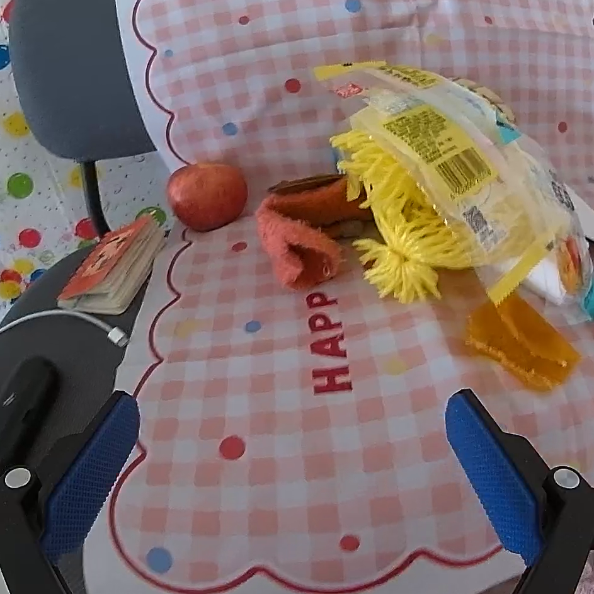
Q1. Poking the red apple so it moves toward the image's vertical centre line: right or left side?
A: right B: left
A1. B

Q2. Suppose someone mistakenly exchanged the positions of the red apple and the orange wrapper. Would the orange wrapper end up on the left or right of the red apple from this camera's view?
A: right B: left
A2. B

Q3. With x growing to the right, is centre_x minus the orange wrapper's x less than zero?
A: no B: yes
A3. B

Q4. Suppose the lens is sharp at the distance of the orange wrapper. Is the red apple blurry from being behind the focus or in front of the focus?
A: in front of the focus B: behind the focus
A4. B

